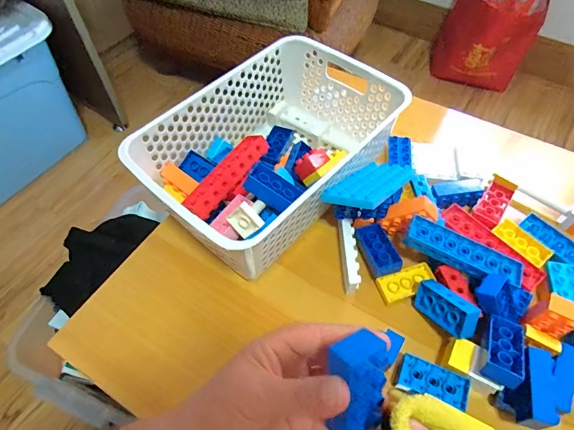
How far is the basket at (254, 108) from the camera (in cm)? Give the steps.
Edges: (190, 233), (366, 64)
Actual span: about 31.2 cm
Apparent span = sqrt((366 - 190)^2 + (233 - 64)^2) = 244 px
Focal length: about 390 px
Depth = focal length * actual span / apparent span = 390 * 31.2 / 244 = 49.9 cm
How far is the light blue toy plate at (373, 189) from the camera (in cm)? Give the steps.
Edges: (321, 200), (414, 172)
Actual span: about 11.6 cm
Apparent span = sqrt((414 - 321)^2 + (200 - 172)^2) = 97 px
Depth = focal length * actual span / apparent span = 390 * 11.6 / 97 = 46.6 cm
